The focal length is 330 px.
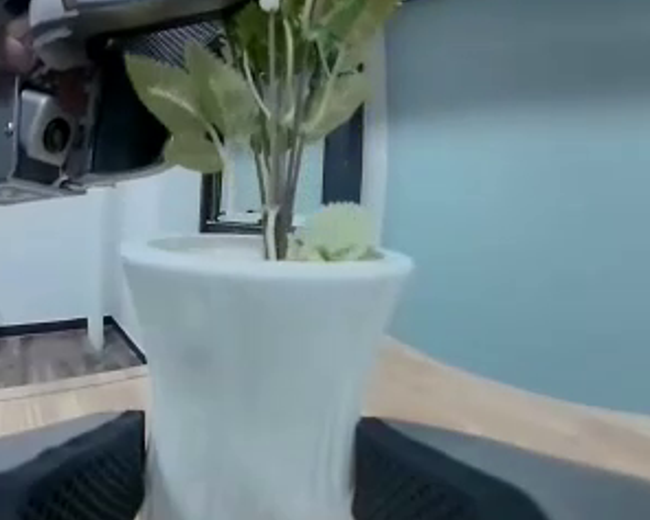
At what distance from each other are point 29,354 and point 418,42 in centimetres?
263.8

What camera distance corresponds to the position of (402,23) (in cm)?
99.3

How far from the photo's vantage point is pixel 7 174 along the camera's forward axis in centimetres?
10.0

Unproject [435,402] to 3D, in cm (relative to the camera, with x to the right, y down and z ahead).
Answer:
(17.4, 21.3, 49.1)

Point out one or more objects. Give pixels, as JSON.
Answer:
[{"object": "vase", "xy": [258, 453]}]

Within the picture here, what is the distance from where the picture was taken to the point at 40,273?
1.816 meters

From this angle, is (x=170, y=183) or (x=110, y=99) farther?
(x=170, y=183)

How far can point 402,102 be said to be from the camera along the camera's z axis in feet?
3.391

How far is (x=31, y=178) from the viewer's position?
0.115 meters

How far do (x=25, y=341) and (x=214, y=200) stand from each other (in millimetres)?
1756

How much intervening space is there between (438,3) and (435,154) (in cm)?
49.2

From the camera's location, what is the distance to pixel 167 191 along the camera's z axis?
157.3 cm

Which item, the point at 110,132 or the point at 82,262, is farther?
the point at 82,262

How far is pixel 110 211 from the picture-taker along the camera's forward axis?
1.930 m

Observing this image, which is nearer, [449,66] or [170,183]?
[449,66]

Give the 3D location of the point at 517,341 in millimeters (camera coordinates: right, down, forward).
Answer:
(520, 212, 864)

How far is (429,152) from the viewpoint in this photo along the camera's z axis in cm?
99.8

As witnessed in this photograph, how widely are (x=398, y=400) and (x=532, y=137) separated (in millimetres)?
745
